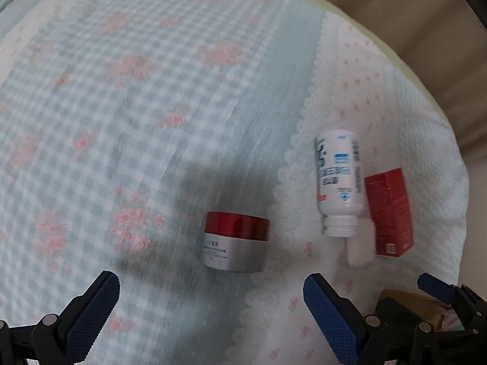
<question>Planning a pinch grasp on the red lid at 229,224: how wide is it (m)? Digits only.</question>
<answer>0.016</answer>
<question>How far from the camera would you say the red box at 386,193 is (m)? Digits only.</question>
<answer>0.189</answer>
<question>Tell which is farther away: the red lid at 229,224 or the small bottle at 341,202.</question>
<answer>small bottle</answer>
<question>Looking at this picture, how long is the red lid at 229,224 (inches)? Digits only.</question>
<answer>1.8</answer>
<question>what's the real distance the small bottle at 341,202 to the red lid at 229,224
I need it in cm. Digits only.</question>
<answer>11.0</answer>
